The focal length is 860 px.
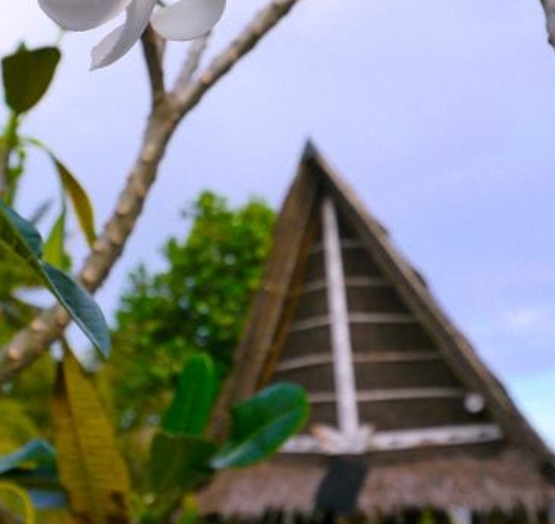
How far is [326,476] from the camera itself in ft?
20.6

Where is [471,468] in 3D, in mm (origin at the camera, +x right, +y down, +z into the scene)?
(1362, 1447, 6136)

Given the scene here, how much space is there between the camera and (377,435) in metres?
6.41

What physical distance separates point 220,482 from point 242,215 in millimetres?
3933

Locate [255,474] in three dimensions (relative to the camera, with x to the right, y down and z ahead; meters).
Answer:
(-0.17, 1.68, 6.92)

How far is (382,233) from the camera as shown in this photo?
21.3 feet

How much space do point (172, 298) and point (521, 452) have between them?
477cm

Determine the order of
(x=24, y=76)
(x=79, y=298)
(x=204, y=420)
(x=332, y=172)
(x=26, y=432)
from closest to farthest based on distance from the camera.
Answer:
(x=79, y=298) → (x=24, y=76) → (x=204, y=420) → (x=26, y=432) → (x=332, y=172)

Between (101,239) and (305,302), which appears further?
(305,302)

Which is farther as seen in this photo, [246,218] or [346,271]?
[246,218]

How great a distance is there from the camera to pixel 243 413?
150cm

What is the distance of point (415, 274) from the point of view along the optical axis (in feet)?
21.5

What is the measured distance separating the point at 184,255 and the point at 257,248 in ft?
2.74

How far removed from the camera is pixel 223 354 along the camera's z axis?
32.4 feet

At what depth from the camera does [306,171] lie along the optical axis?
6.91 meters

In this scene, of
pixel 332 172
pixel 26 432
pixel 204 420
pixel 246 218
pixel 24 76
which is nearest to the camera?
pixel 24 76

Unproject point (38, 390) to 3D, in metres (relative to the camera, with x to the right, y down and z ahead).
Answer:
(-2.40, 1.28, 8.76)

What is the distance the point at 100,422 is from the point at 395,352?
560 cm

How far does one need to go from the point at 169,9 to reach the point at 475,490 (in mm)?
5835

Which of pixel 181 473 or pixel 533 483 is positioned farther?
pixel 533 483

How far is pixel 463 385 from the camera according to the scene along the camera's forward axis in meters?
6.42

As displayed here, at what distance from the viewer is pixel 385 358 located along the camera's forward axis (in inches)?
260

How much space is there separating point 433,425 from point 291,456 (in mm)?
1177
